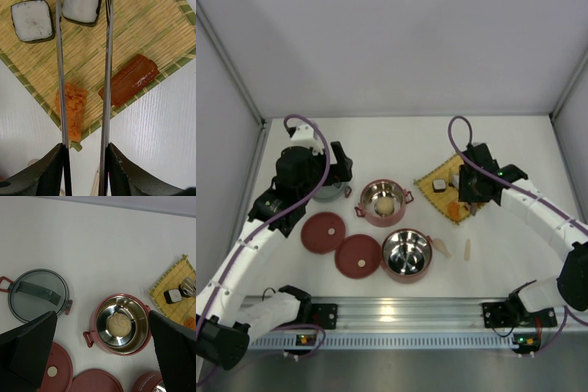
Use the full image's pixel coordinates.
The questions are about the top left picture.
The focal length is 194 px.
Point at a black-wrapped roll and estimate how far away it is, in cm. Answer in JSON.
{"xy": [79, 10], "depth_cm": 20.8}
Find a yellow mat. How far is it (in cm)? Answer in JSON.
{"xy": [144, 29], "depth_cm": 23.0}
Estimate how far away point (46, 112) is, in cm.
25.6
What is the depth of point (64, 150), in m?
0.139
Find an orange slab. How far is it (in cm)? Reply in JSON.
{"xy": [129, 81], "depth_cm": 23.2}
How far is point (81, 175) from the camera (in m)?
0.295
